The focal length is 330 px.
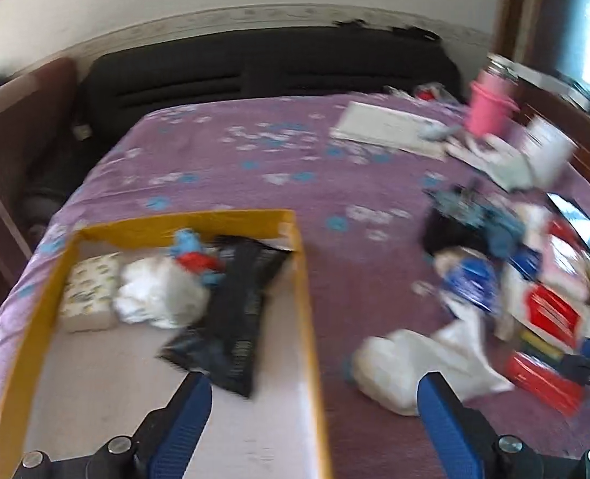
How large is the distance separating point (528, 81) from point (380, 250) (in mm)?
1357

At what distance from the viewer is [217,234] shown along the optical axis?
0.309 meters

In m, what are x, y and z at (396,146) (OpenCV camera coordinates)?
(0.162, -0.157, 0.514)

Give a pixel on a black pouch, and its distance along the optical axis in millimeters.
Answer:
[236, 319], 222 millimeters

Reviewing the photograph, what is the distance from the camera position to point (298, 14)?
140.9cm

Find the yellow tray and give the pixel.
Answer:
(273,428)

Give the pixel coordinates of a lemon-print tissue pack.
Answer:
(90, 292)

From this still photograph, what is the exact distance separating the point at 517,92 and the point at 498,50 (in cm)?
29.6

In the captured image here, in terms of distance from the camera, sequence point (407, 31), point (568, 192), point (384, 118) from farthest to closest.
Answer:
point (407, 31) → point (384, 118) → point (568, 192)

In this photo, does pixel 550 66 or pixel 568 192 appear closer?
pixel 568 192

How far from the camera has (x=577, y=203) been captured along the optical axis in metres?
0.424

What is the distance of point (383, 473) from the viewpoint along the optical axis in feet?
0.551

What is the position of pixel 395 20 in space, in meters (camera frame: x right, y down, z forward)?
(0.496, -1.188, 1.434)

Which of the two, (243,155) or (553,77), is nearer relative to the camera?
(243,155)

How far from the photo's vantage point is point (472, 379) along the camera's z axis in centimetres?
19.8

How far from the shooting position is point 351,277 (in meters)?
0.299

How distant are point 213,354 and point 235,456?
0.229 ft

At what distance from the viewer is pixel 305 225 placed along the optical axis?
0.355 m

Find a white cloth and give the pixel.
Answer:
(155, 292)

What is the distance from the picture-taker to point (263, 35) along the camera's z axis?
134.5cm

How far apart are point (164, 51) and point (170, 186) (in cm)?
129.7
